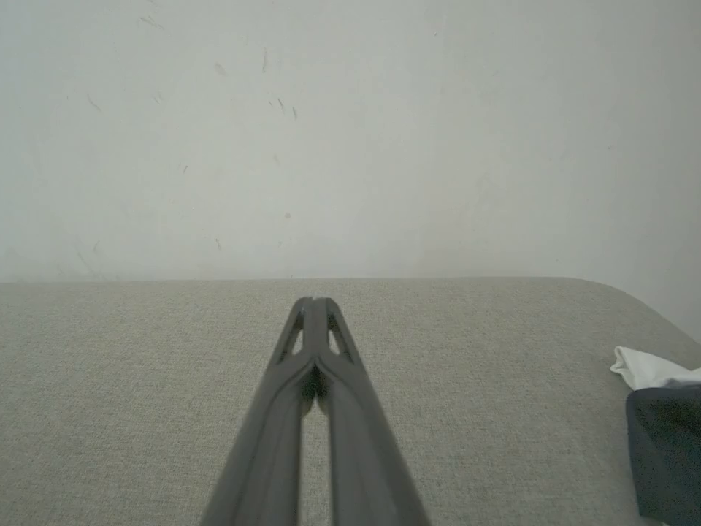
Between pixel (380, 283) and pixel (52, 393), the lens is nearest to pixel (52, 393).
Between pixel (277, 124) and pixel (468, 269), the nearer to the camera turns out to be pixel (277, 124).
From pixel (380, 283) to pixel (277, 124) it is 27.5 cm.
